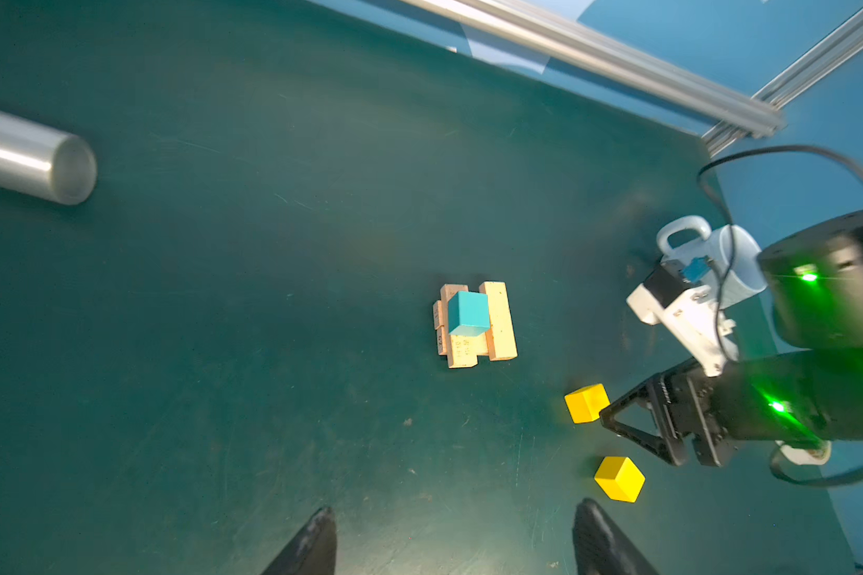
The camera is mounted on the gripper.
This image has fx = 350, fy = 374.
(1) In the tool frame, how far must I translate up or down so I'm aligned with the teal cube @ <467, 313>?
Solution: Down: 4.6 centimeters.
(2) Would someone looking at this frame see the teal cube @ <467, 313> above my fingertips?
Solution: Yes.
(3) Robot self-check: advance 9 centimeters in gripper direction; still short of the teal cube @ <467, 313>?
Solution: Yes.
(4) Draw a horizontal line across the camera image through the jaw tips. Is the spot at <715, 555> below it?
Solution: Yes.
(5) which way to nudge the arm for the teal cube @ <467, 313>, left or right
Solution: Right.
